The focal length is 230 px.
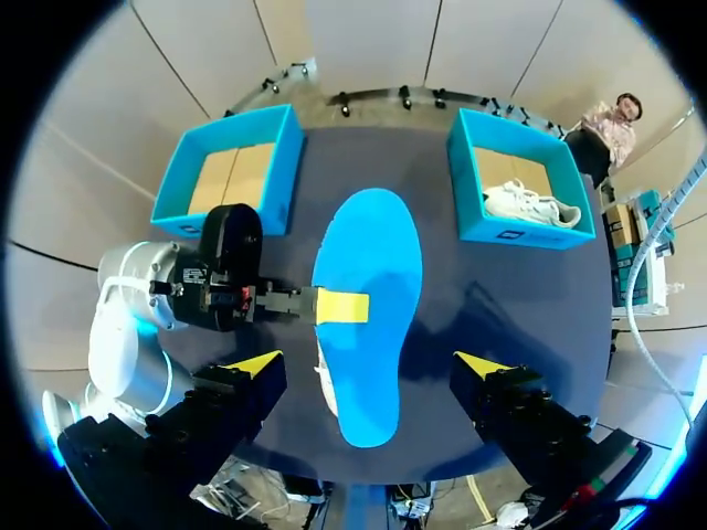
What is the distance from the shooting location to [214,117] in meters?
1.373

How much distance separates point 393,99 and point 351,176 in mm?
1540

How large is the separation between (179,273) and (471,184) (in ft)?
1.617

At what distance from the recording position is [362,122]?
1472mm

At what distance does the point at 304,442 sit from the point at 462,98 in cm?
246.7

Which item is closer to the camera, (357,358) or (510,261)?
(357,358)

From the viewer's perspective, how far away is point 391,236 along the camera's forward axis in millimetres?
188

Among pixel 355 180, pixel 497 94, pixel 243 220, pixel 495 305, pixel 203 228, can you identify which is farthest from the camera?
pixel 497 94

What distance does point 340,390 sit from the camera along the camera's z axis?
0.593 ft

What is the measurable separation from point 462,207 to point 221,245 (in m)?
0.478

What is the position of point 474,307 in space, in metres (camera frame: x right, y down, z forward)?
(0.241, 0.083, 0.492)

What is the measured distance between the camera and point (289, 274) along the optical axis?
50.8 centimetres

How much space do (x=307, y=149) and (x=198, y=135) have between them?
36.0 cm

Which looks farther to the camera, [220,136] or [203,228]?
[220,136]

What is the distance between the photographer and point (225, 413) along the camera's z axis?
2.08 inches

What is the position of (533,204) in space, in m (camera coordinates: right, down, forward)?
(0.380, -0.155, 0.428)

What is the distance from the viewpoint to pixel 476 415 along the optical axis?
76mm

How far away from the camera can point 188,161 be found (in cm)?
48.4

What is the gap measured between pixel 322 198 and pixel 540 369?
73.1 cm

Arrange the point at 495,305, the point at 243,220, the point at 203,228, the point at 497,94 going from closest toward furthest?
the point at 203,228
the point at 243,220
the point at 495,305
the point at 497,94

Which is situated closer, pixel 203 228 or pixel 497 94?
pixel 203 228

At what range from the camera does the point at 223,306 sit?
138 millimetres

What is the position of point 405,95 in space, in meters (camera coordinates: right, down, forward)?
(0.291, -1.404, 1.451)
